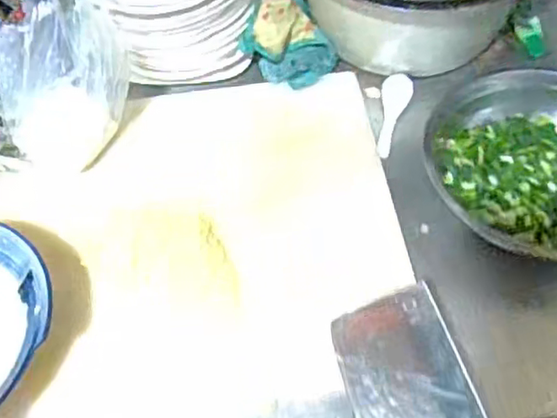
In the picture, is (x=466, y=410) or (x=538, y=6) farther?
(x=538, y=6)

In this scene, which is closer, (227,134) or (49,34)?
(49,34)

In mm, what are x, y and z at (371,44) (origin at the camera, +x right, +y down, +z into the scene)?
(116, -207, 777)

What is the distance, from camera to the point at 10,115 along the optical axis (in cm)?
72.2

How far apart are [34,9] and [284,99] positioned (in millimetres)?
316

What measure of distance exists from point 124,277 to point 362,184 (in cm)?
29.6

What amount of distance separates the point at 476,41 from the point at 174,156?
0.414 m

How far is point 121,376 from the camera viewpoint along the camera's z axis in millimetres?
615

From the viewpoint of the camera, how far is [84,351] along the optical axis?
0.613 metres

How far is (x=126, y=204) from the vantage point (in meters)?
0.696

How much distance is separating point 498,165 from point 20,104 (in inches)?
22.14

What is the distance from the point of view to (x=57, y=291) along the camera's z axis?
0.637 meters

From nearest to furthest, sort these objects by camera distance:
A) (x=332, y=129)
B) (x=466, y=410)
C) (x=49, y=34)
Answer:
(x=466, y=410) < (x=49, y=34) < (x=332, y=129)

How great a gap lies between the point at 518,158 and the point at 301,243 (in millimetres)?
276

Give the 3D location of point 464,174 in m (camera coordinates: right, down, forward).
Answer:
(0.213, -0.039, 0.716)

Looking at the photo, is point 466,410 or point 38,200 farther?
point 38,200

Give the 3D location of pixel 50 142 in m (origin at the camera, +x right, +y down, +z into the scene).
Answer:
(-0.266, -0.077, 0.709)

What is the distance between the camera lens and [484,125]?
749 millimetres

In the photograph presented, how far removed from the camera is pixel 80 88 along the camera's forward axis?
2.263ft

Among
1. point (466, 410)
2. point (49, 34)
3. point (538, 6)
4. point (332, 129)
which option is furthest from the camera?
point (538, 6)

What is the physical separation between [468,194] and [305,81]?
252 millimetres

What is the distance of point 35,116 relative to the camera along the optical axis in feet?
2.322

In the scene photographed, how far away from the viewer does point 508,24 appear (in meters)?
0.830
